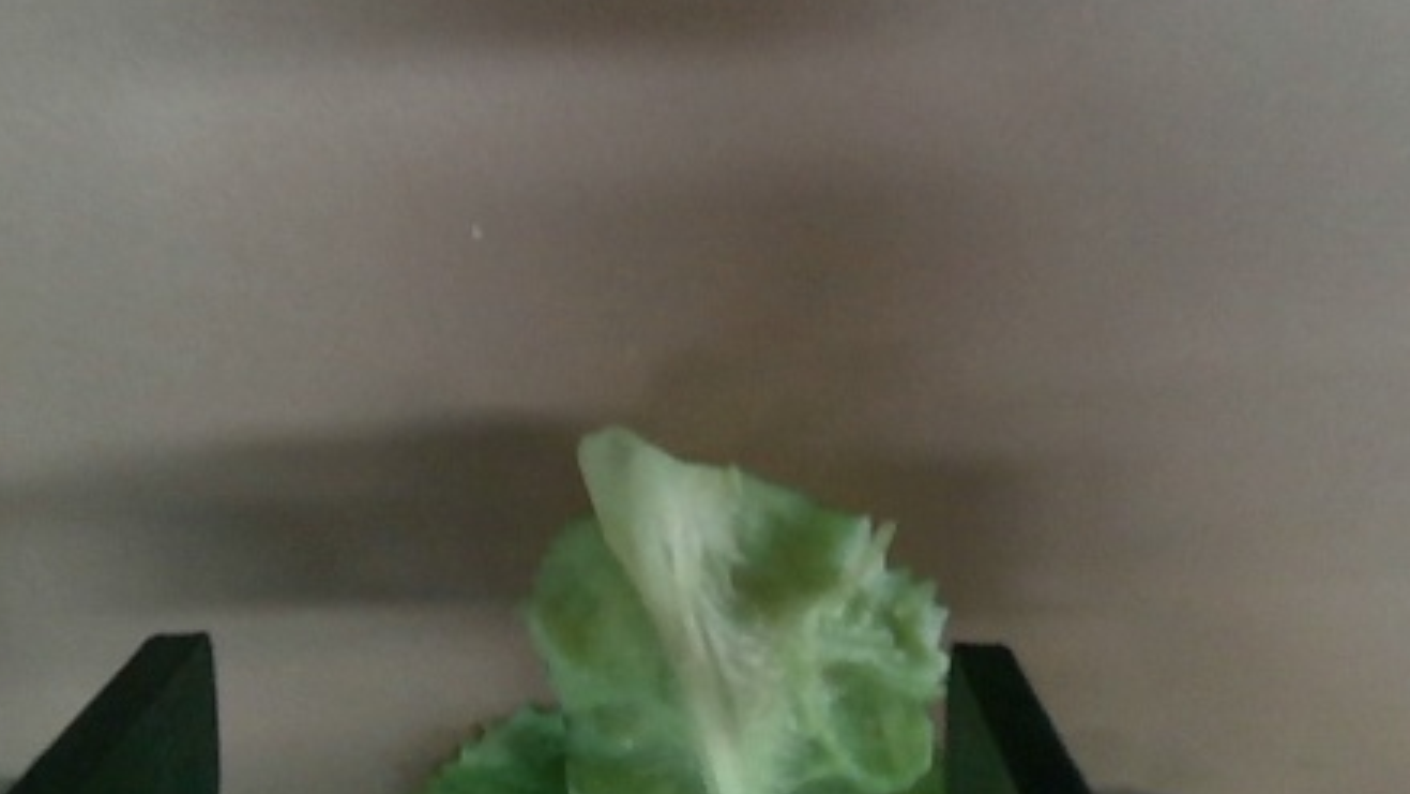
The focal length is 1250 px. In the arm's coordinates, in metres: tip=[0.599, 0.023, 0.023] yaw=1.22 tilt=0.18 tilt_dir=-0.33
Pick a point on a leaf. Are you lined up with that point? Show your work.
Leaf: at (714, 763)
Where the gripper would land: (599, 603)
Gap right in the picture ≈ 0.016 m
Gap up in the picture ≈ -0.019 m
Picture right, in the arm's axes = (cos(yaw), sin(yaw)) = (cos(1.22), sin(1.22)) = (0.344, 0.939)
Picture up, in the arm's axes = (-sin(yaw), cos(yaw)) = (-0.939, 0.344)
Move = gap right × picture right + gap up × picture up = 0.016 × (0.344, 0.939) + (-0.019) × (-0.939, 0.344) = (0.023, 0.008) m
Goal = tip + move = (0.599, 0.023) + (0.023, 0.008) = (0.622, 0.031) m
Length of the move = √(0.023² + 0.008²) = 0.024 m
Lined up (within 0.02 m)? 0.024 ≥ 0.02, so no
